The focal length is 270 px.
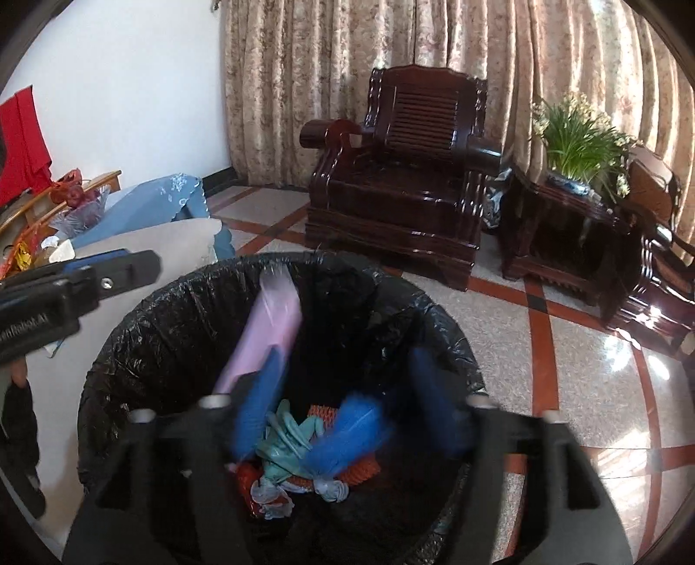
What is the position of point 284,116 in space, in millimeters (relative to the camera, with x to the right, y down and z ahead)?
(-502, -1307, 1728)

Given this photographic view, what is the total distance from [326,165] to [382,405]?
1.074 metres

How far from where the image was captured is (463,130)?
1.164 metres

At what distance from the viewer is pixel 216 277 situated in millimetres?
264

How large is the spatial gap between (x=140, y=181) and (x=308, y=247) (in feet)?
5.057

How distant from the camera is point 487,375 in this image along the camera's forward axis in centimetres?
71.6

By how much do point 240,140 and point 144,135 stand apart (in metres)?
0.908

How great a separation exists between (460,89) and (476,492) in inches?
64.63

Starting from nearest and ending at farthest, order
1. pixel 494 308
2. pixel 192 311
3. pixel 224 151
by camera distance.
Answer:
pixel 192 311 → pixel 494 308 → pixel 224 151

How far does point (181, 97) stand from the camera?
1472 millimetres

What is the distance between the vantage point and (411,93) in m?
1.216

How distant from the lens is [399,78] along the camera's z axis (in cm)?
119.0

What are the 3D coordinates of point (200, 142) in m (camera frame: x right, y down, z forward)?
(-1.332, -1.277, 1.869)

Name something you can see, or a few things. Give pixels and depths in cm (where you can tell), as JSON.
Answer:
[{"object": "blue plastic bag", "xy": [348, 439]}, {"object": "black-lined trash bin", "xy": [143, 326], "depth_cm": 21.0}]

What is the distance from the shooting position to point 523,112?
1056 millimetres

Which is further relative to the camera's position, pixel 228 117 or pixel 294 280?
pixel 228 117

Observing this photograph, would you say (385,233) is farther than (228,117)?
No

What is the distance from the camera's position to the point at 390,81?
1.218 metres
